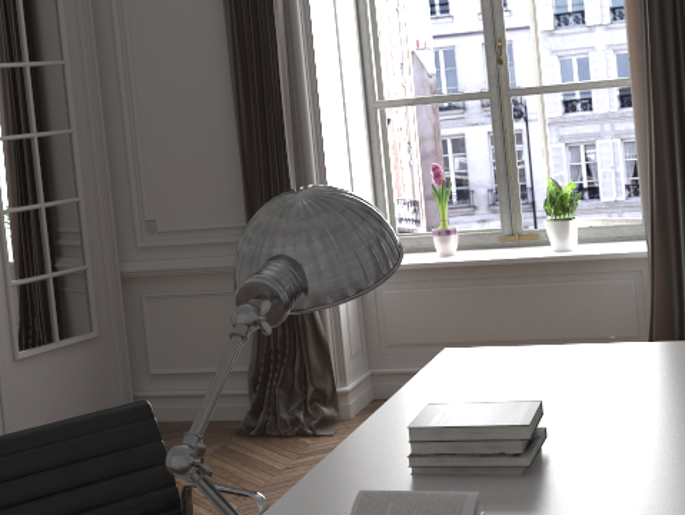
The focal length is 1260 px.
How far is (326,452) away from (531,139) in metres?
4.26

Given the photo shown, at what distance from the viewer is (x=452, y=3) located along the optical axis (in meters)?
9.24

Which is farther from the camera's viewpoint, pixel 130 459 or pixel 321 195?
pixel 130 459

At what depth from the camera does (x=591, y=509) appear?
2.38 m

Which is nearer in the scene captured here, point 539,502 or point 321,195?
point 321,195

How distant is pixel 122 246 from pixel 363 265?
5.05 metres

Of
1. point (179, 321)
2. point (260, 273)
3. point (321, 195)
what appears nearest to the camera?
point (260, 273)

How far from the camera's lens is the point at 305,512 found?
253 centimetres

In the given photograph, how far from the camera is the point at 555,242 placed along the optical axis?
243 inches

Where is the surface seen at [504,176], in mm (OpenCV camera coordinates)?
(829, -415, 6446)

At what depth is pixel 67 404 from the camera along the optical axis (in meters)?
6.14

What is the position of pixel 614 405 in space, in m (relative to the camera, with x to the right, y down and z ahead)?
(0.66, 0.36, 3.07)

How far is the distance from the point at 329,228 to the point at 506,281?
15.6 feet

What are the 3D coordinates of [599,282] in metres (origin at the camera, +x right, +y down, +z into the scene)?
(1.24, 0.12, 6.06)

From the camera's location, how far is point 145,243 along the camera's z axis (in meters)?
6.41

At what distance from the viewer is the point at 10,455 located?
8.75 feet

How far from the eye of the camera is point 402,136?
9423mm

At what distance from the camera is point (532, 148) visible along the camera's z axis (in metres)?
9.26

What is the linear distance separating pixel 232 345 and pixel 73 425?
1426 mm

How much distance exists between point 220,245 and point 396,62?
11.5 ft

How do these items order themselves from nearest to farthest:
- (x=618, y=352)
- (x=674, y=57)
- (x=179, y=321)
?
(x=618, y=352)
(x=674, y=57)
(x=179, y=321)

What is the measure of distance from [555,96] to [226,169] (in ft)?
12.2

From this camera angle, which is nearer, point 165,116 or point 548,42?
point 165,116
